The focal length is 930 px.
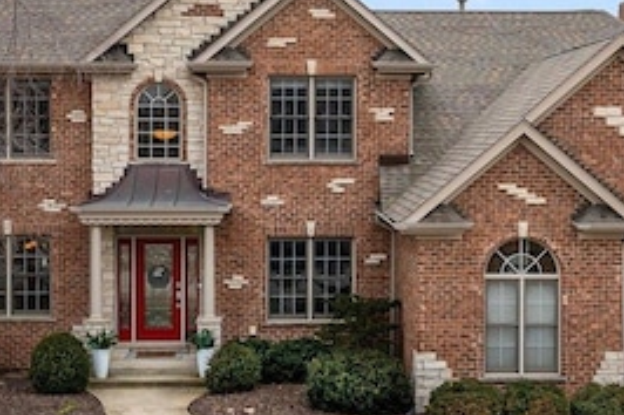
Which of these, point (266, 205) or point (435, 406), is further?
point (266, 205)

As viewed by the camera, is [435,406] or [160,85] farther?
[160,85]

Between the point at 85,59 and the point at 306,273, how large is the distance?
21.1 feet

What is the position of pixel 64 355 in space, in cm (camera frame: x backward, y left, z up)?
(-1770, 465, -276)

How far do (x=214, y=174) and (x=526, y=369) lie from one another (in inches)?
294

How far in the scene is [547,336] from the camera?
54.0ft

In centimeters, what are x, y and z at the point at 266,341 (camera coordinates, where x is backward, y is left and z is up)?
(-1942, 94, -274)

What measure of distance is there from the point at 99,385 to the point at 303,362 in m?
4.05

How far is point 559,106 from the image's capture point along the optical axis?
55.1 ft

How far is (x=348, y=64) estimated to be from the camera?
19.3 meters

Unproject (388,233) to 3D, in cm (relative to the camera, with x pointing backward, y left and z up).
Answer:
(-1969, -161, -53)

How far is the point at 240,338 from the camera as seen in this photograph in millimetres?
19594

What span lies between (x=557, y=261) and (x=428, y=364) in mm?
2872

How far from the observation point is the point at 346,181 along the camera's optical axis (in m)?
19.7

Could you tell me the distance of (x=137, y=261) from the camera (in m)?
20.0

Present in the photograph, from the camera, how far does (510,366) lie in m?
16.5

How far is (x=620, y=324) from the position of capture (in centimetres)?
1636

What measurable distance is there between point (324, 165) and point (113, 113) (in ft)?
15.1

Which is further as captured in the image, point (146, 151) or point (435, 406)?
point (146, 151)

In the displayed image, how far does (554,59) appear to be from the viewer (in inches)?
817

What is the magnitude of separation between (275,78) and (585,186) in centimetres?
685
